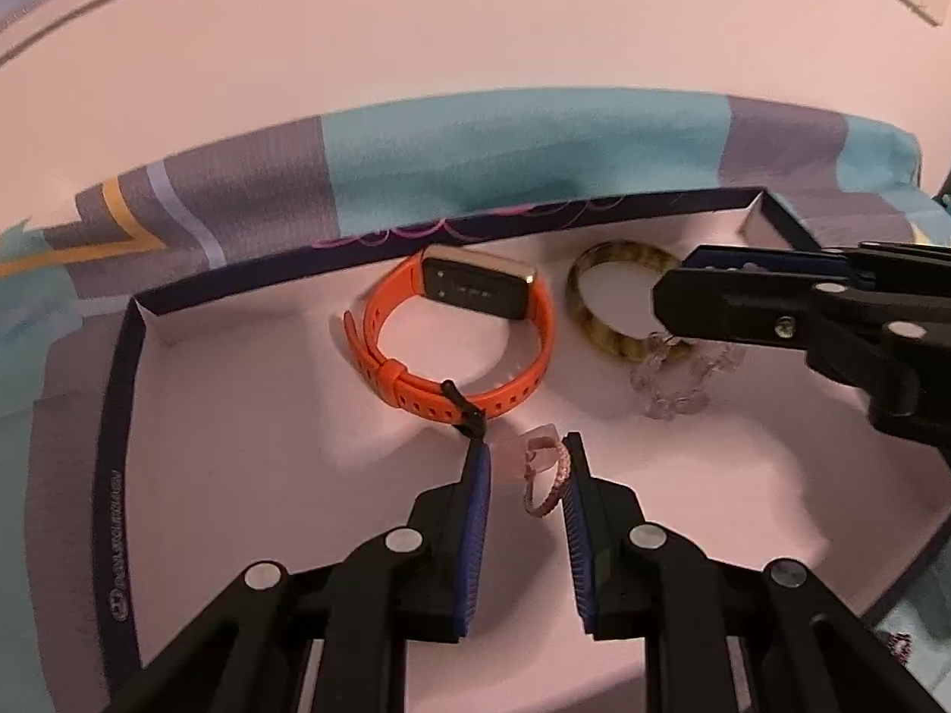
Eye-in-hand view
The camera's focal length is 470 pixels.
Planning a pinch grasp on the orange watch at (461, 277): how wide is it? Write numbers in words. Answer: Sixty-eight millimetres
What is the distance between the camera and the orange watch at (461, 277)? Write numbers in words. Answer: One hundred sixty-seven millimetres
